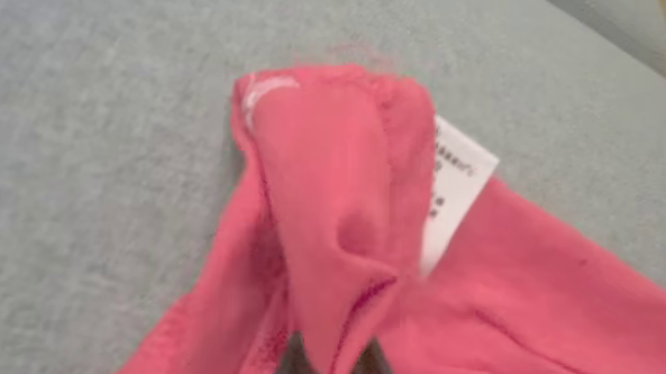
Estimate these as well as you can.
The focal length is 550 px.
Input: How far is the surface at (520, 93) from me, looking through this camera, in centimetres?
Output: approximately 21.7 cm
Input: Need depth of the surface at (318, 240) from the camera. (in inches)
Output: approximately 3.7 in
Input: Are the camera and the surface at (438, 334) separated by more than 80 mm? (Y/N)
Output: Y
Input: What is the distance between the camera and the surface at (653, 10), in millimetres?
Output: approximately 591 mm
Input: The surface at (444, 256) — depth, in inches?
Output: approximately 5.1 in
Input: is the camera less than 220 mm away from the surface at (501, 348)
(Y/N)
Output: Y
